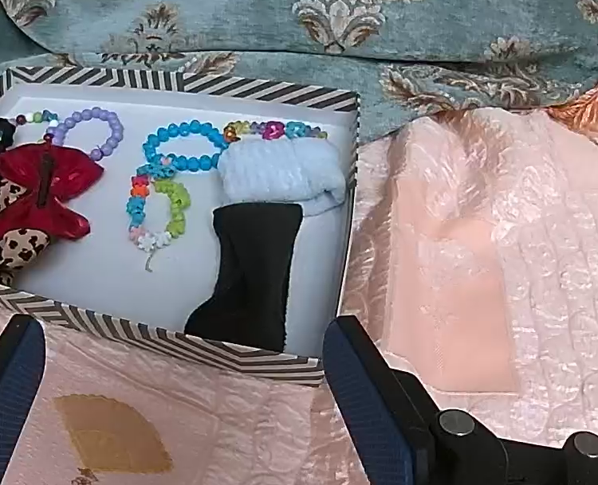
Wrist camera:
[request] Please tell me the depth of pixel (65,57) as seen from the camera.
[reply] 42.5 centimetres
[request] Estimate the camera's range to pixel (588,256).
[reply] 33.0 centimetres
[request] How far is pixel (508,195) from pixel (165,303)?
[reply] 25.6 centimetres
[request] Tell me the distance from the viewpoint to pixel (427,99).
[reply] 39.3 centimetres
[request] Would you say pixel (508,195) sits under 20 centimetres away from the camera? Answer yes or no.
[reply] no
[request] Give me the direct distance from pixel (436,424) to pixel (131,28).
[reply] 45.0 centimetres
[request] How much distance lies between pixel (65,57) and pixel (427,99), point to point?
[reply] 34.8 centimetres
